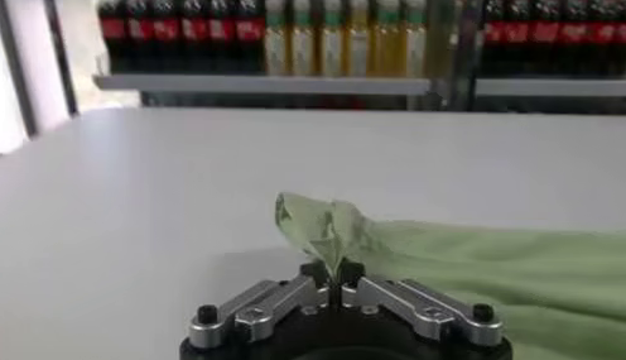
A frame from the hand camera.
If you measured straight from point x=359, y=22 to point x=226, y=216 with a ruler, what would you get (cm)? around 84.6 cm
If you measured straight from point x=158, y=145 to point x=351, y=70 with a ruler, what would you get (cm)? around 72.4 cm
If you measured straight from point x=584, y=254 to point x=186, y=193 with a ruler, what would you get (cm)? around 31.3 cm
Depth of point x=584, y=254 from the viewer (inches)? around 11.3 in
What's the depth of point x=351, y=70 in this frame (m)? around 1.082 m
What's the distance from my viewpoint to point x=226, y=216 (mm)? around 339 mm
